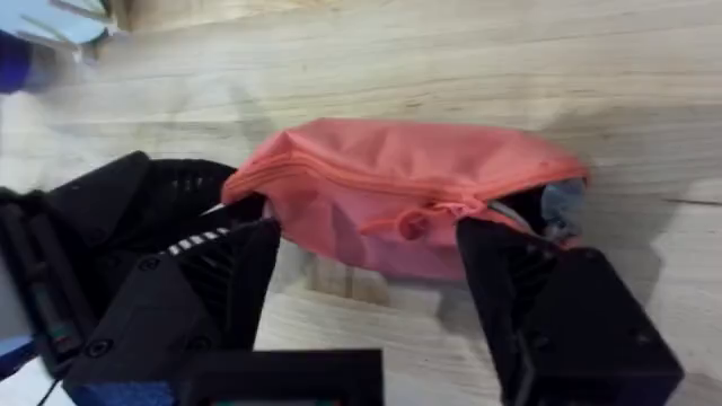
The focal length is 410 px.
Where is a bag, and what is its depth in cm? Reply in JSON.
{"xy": [407, 197], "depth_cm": 21.3}
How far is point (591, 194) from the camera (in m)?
0.240
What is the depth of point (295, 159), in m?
0.237
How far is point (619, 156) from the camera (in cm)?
23.3
